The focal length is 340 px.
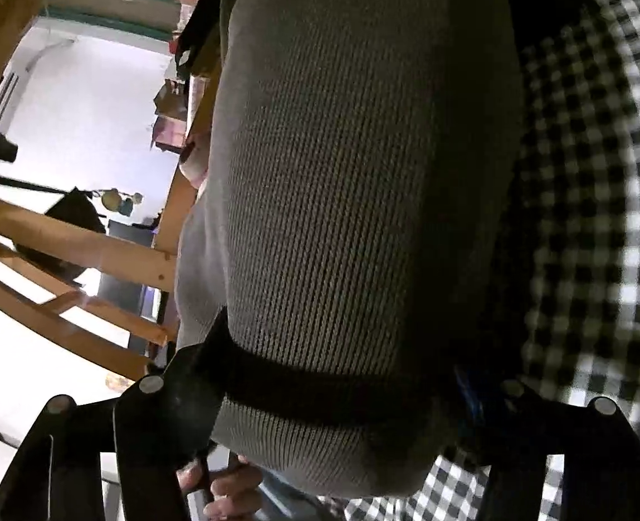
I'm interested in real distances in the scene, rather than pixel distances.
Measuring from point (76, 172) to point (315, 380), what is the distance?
2299 mm

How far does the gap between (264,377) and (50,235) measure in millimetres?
873

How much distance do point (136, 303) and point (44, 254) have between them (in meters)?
1.258

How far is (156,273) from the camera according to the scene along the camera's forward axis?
0.800m

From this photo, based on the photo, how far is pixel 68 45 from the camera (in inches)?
60.15

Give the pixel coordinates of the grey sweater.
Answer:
(361, 165)

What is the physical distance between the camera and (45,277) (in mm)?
656

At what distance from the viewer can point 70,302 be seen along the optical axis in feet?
2.060

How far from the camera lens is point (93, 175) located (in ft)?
5.801

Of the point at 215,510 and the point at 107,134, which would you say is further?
the point at 107,134

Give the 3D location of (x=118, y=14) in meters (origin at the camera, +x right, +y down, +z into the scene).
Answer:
(-1.256, -1.466, 1.433)

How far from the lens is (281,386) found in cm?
10.3

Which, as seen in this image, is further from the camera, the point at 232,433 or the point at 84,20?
the point at 84,20

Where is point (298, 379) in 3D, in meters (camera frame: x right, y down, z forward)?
(-0.007, 0.037, 0.102)

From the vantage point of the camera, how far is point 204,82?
933 mm

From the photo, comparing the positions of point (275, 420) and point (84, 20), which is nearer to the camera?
point (275, 420)

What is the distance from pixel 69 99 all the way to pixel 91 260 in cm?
171.8

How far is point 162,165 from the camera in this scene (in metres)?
1.917
